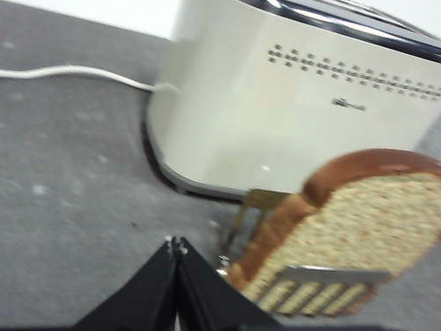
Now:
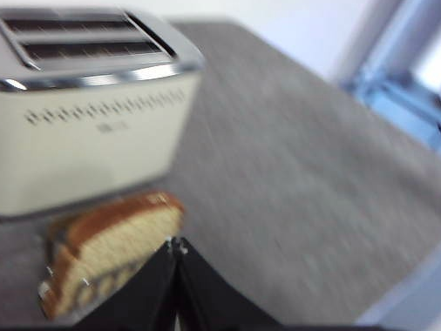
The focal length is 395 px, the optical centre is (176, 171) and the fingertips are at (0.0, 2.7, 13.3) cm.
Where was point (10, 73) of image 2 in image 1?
out of view
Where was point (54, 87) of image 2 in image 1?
[312, 21]
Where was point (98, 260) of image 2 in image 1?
[332, 230]
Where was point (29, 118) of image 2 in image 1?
[270, 52]
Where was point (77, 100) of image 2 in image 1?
[327, 50]
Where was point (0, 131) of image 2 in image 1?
[232, 60]
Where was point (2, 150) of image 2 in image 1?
[223, 88]
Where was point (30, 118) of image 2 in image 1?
[272, 52]
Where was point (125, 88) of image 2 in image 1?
[385, 55]
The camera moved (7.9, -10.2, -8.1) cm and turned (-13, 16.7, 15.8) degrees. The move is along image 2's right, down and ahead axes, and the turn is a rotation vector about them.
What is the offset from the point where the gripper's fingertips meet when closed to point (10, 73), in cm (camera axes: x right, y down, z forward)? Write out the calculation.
Same point in image 1: out of view, so can't triangulate
Depth ≈ 31.6 cm
Right of the camera = (x - centre x) · depth / focal length = (10 - 176) · 31.6 / 395 = -13.3 cm
Down from the camera = (y - centre y) · depth / focal length = (73 - 171) · 31.6 / 395 = -7.8 cm
Offset = (right, down, depth) - fingertips = (-13.3, -7.8, 31.6) - (0.0, 2.7, 13.3) = (-13.3, -10.5, 18.3) cm
Would closing now pinch that exact spot? no
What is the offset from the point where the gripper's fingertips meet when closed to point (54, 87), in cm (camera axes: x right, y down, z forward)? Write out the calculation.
Same point in image 1: (312, 21)
Lens distortion: small
Without the rotation = (312, 21) rotated by (13, -16.7, -15.8) degrees = (140, -103)
Parallax in y = -103 - 87 = -190 px
Pixels from centre = -103 - 171 = -274 px
Depth = (focal length · move down - pixels from centre · move ahead) / parallax = (395 · (-10.2) - (-274) · (-8.1)) / (-190) = (-4029 - 2219.4) / (-190) = -6248.4 / (-190) = 32.9 cm
Right of the camera = (x - centre x) · depth / focal length = (54 - 176) · 32.9 / 395 = -10.2 cm
Down from the camera = (y - centre y) · depth / focal length = (87 - 171) · 32.9 / 395 = -7.0 cm
Offset = (right, down, depth) - fingertips = (-10.2, -7.0, 32.9) - (0.0, 2.7, 13.3) = (-10.2, -9.7, 19.6) cm
Would closing now pinch that exact spot? no
